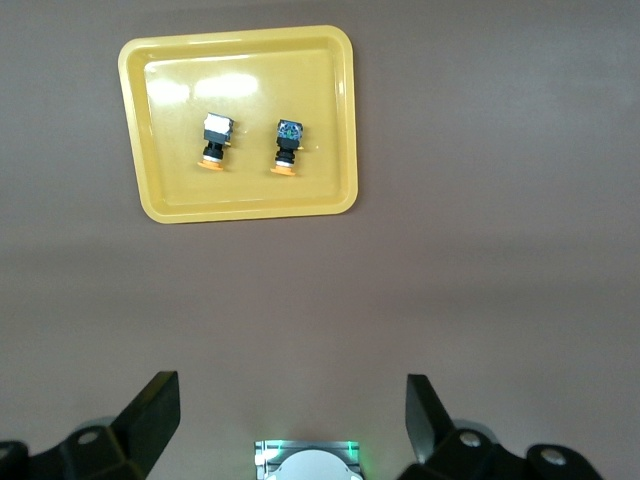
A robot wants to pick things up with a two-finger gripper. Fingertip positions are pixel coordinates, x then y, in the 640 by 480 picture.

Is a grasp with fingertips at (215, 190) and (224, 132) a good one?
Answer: No

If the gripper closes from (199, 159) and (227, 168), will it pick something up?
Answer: Yes

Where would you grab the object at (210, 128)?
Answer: [[200, 138], [237, 147]]

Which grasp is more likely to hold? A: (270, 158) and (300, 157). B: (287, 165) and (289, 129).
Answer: A

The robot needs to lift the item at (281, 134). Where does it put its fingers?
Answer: [[271, 145], [306, 150]]

